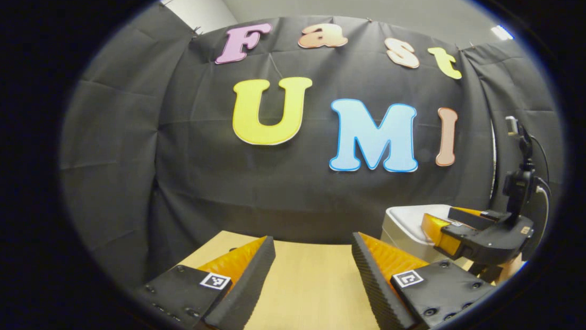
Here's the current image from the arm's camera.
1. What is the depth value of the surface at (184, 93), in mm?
Approx. 755 mm
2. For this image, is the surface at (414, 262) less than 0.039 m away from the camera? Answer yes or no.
No
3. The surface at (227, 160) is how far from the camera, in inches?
Approx. 29 in
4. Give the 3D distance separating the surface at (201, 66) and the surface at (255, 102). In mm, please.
Approx. 523 mm
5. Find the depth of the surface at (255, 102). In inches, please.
Approx. 28 in
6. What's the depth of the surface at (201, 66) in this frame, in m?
Approx. 0.75 m
